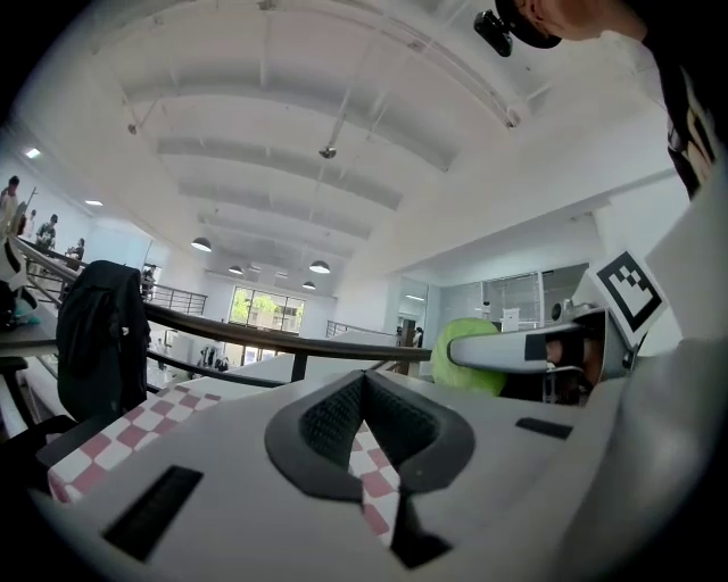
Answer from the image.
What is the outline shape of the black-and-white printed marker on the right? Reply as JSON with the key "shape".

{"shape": "square"}

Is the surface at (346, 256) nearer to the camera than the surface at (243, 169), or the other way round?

surface at (243, 169)

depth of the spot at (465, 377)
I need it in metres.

0.11

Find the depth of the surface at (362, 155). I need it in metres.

2.47

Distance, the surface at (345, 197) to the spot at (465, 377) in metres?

4.03

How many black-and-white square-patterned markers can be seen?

Just one

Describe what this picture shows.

A wide fisheye view from a gripper with dark textured fingers shows a pink and white checkered surface, a dark railing and a bright white room with a curved, beamed ceiling, with a few people in the background.

